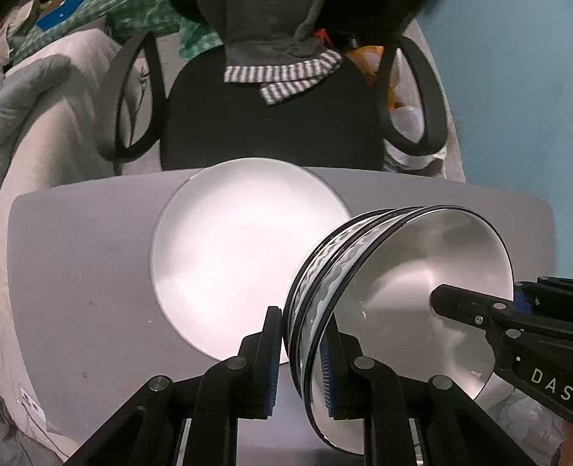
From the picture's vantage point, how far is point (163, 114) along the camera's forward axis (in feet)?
1.497

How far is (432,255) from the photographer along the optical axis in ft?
0.416

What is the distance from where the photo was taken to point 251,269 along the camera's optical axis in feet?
0.745

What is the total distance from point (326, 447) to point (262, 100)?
0.605 meters

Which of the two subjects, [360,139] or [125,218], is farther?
[360,139]

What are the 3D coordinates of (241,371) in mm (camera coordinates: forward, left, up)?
(71, 15, -43)

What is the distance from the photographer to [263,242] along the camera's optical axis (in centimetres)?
22.6

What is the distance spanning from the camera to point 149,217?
235mm

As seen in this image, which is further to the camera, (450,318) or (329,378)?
(450,318)

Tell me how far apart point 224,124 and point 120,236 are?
32.8cm

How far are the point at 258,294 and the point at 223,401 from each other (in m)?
0.171

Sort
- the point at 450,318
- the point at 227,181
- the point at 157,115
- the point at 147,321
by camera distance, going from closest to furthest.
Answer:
1. the point at 450,318
2. the point at 227,181
3. the point at 147,321
4. the point at 157,115

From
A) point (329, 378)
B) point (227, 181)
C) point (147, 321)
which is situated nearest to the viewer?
point (329, 378)

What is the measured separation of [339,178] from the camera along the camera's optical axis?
0.841 feet

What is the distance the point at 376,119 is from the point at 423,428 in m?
0.566

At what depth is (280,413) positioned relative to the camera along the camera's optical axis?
0.237 metres

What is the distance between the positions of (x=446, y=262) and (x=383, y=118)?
1.561ft

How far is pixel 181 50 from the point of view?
2.969ft

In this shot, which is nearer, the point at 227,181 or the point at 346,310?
the point at 346,310

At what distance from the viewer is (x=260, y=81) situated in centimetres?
46.6

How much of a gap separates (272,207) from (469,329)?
175 millimetres

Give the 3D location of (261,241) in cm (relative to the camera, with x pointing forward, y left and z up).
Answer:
(22.6, 2.2, -0.7)

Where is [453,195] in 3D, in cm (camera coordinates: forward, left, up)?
(27.3, -21.1, 5.1)
